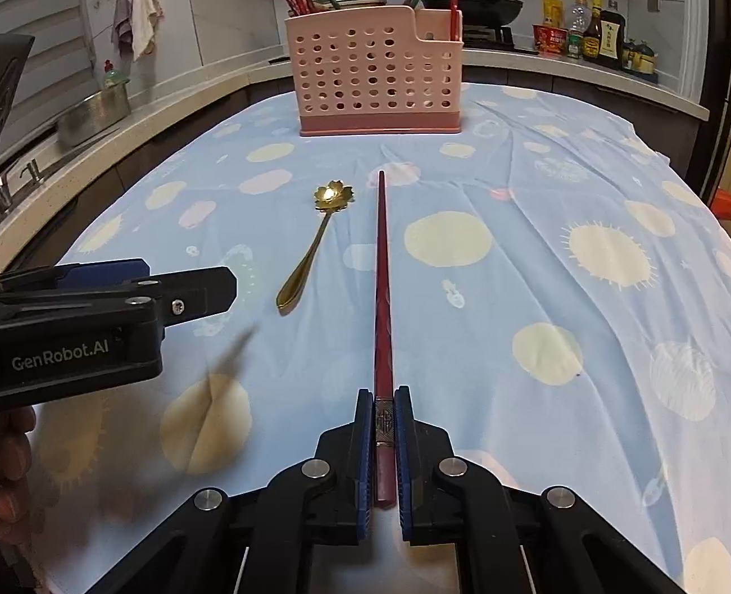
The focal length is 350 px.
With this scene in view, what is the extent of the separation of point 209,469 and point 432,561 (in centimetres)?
8.7

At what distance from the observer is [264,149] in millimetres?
350

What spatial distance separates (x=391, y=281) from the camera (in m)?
0.177

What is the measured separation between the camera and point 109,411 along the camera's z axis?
13.3 centimetres

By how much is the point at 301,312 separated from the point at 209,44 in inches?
41.37

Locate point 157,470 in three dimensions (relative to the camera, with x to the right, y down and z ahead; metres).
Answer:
(-0.088, 0.070, 0.112)

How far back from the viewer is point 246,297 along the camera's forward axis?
18.0 cm

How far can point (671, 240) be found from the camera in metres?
0.185

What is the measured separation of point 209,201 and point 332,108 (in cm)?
17.2

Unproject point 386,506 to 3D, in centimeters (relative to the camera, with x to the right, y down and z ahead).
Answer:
(0.6, 6.8, 10.0)

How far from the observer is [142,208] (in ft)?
0.982

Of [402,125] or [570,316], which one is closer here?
[570,316]

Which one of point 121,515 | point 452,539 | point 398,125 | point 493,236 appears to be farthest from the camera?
point 398,125

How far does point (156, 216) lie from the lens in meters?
0.276

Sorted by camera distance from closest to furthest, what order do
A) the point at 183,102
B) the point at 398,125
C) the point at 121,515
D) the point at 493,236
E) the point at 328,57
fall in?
the point at 121,515
the point at 493,236
the point at 328,57
the point at 398,125
the point at 183,102

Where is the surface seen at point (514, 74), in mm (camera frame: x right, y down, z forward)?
(353, -552, 668)

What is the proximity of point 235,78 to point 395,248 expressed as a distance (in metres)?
0.827

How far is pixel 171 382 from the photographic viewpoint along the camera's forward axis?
5.66 inches

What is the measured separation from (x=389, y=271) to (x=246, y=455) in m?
0.114

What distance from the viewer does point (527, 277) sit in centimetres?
17.0

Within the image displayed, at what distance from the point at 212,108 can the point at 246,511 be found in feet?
2.785

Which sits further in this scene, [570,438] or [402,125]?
[402,125]

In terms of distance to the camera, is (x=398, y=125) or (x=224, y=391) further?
(x=398, y=125)
